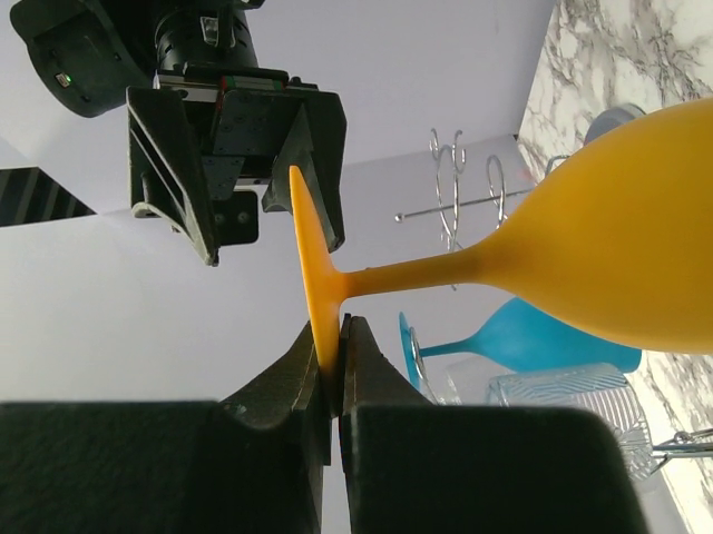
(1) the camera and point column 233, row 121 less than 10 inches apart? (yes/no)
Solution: Yes.
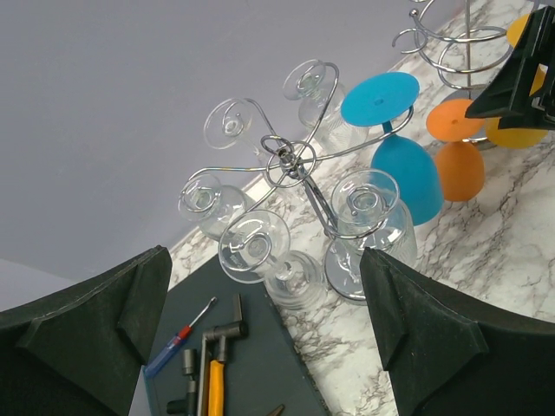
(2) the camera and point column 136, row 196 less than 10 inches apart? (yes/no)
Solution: No.
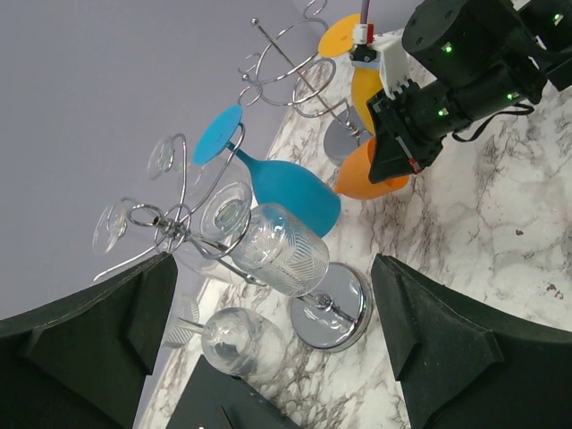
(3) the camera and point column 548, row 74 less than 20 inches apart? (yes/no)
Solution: Yes.
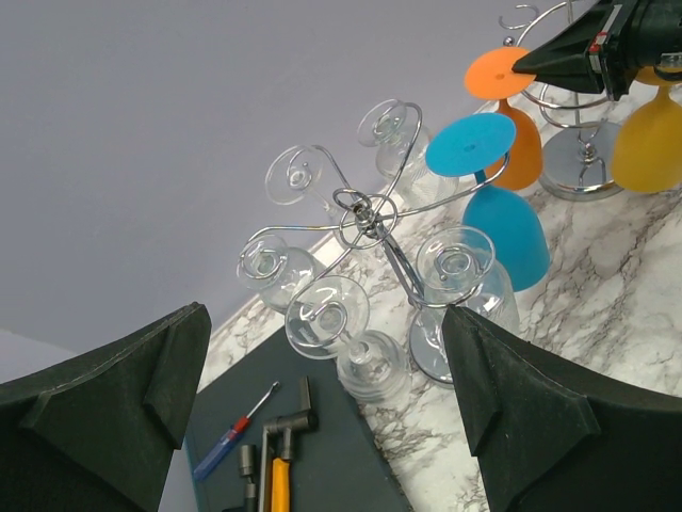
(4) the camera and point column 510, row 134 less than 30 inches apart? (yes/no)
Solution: Yes.
